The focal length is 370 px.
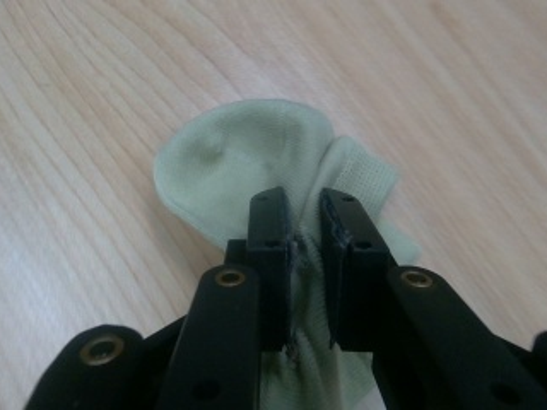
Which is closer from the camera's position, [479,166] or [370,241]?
[370,241]

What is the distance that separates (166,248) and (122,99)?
55 millimetres

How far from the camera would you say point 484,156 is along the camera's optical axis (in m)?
0.146

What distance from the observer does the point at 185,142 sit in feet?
0.318

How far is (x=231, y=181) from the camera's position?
0.098 m

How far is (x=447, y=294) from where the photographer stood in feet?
0.217

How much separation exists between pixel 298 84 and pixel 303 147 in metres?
0.052

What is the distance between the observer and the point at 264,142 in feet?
0.328

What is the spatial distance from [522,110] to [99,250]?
0.171 metres

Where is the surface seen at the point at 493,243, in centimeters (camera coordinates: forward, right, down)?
(13.4, 7.8, 1.4)

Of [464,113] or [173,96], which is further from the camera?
[464,113]

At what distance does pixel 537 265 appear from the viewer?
0.134 meters

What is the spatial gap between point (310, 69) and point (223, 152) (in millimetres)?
66

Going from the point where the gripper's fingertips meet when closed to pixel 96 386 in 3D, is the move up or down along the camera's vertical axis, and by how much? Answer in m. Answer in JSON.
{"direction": "down", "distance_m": 0.016}

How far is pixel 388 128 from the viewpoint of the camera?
5.59 inches

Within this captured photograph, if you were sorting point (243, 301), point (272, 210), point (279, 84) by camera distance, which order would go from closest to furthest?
point (243, 301), point (272, 210), point (279, 84)

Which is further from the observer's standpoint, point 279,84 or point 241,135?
point 279,84

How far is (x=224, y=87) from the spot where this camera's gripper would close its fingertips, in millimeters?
61

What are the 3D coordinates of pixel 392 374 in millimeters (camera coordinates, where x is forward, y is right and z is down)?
(68, 22, 31)

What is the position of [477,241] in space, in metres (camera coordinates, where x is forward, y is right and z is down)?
(0.133, 0.072, 0.013)

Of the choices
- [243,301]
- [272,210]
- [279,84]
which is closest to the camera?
[243,301]

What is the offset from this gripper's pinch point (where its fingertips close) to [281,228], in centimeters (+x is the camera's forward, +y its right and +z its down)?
(-3.2, -0.4, -0.4)

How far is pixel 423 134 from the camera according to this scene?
0.144m

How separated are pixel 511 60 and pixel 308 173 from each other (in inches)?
5.03

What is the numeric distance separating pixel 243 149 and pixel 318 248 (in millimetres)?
33

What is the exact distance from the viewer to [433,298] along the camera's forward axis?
66mm

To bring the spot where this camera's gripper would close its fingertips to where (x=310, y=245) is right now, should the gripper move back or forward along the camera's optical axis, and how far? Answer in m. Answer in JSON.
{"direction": "back", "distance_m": 0.019}
